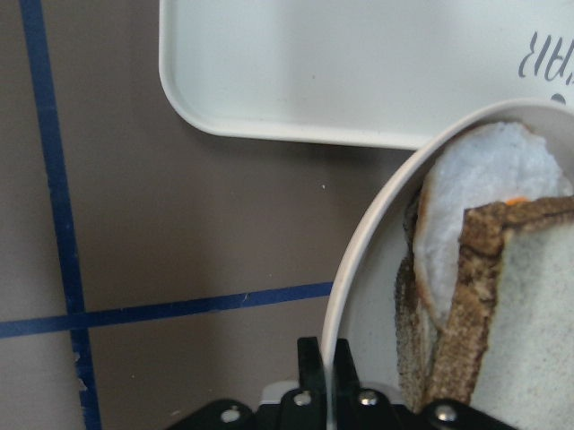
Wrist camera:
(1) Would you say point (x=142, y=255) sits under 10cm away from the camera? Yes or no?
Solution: no
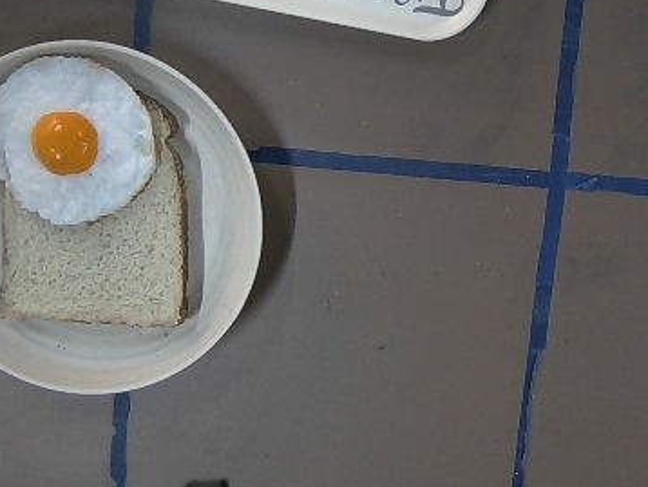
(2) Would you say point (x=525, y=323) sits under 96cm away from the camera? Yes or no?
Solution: yes
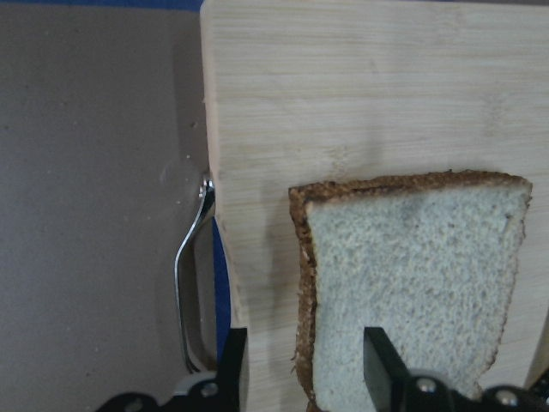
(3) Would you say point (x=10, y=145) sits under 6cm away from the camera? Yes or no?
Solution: no
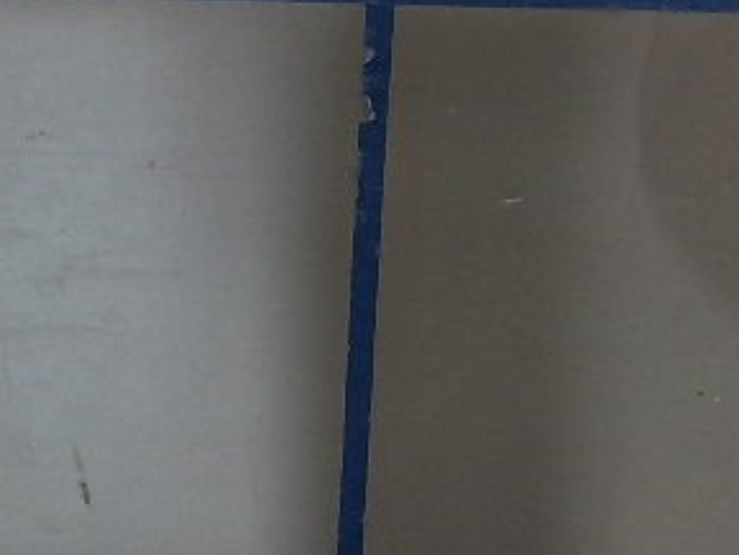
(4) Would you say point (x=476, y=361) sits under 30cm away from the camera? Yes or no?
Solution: no
